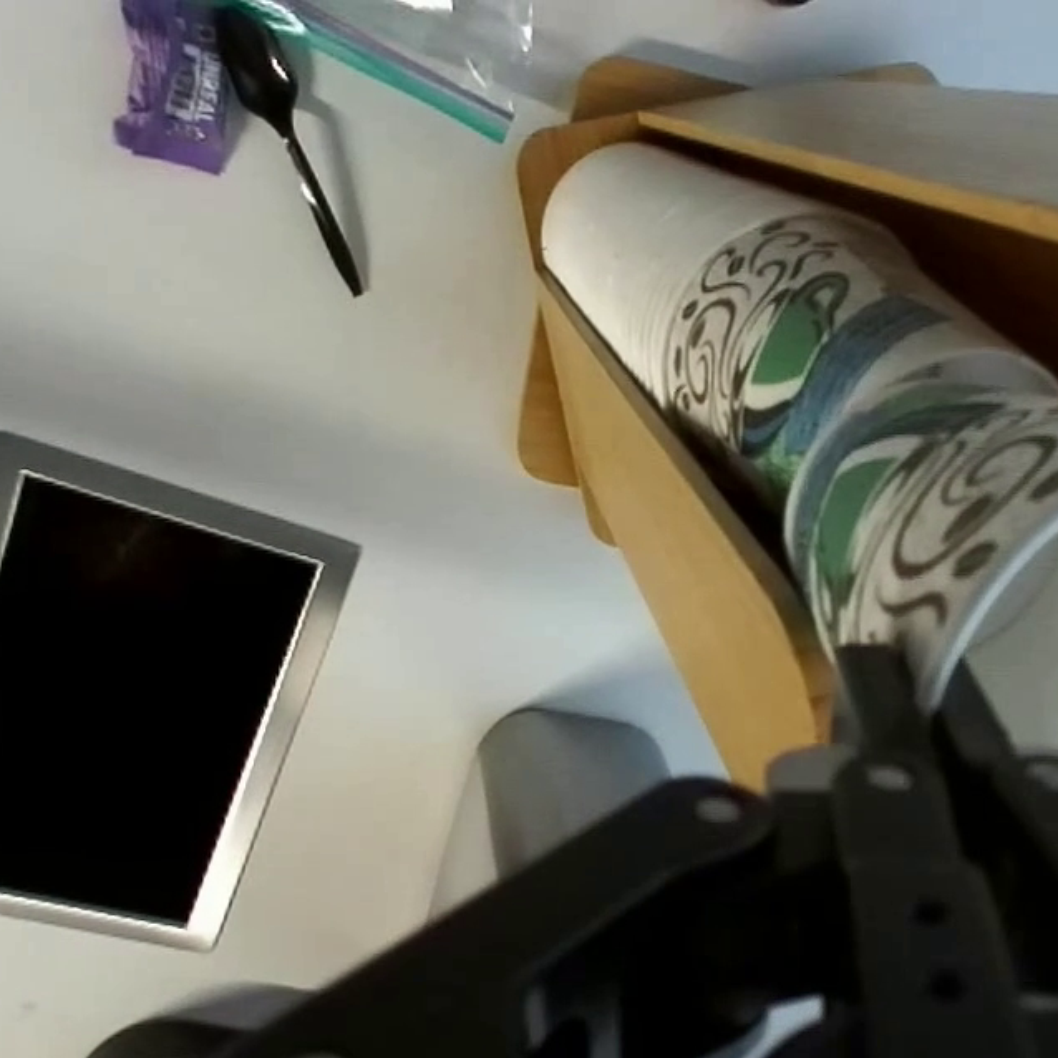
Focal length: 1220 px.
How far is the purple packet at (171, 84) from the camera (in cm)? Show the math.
Actual span ≈ 4.3 cm
Endpoints: (129, 82), (228, 88)
Span in pixels = √((228 - 129)² + (88 - 82)²) = 99 px
Distance from the camera = focal length × actual span / span in pixels = 1220 × 4.3 / 99 = 53.0 cm
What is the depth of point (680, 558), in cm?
34.5
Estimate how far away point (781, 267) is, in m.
0.32
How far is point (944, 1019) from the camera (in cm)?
8.5
